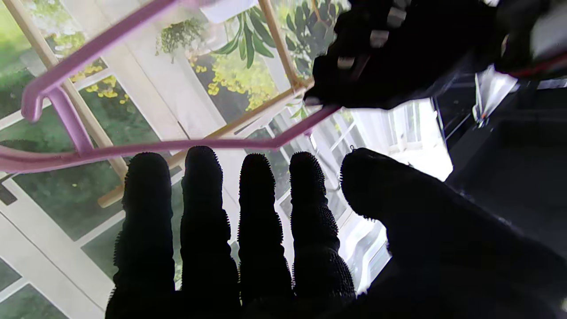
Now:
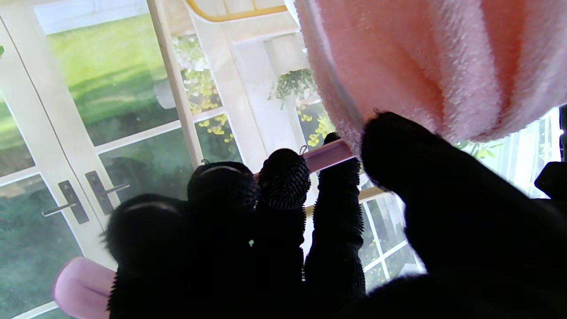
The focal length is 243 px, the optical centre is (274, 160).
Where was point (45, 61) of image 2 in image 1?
out of view
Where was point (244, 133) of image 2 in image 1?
[139, 91]
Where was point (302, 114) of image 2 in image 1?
[196, 66]
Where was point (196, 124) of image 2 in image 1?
[83, 90]
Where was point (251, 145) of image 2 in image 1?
[151, 102]
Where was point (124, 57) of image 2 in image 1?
out of view
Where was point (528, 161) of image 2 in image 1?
hidden
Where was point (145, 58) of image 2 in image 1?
[0, 28]
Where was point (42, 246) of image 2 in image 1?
out of view
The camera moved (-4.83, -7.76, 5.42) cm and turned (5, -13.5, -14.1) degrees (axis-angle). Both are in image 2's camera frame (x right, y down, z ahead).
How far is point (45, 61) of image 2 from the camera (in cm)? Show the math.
Match in image 1: out of view, so can't triangulate
Estimated depth ~ 35.5 cm
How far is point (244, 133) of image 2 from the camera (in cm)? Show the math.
Match in image 1: (139, 91)
Lens distortion: small
Without the rotation = (139, 91) rotated by (-5, 13.5, 14.1) degrees = (224, 97)
Parallax in y = 97 - 133 = -36 px
Pixels from centre = 97 - 160 = -63 px
Depth = (focal length * move down - pixels from centre * move ahead) / parallax = (243 * (-7.76) - (-63) * 5.42) / (-36) = (-1885.68 - (-341.46)) / (-36) = -1544.22 / (-36) = 42.9 cm
